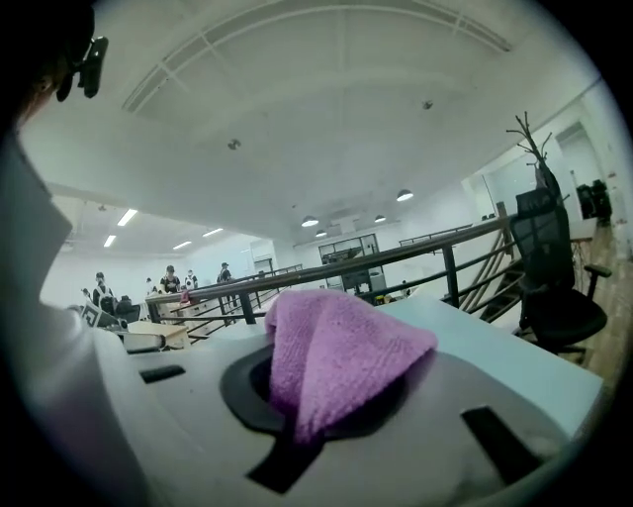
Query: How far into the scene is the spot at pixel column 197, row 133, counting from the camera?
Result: About 1842 mm.
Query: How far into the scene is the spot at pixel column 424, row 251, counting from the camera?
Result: About 828 mm.
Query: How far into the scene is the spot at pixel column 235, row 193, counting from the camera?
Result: About 3200 mm.
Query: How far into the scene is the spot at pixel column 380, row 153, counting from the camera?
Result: About 3425 mm.
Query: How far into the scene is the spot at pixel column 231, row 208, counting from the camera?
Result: About 3120 mm.
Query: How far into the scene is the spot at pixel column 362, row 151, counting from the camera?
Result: About 3301 mm.
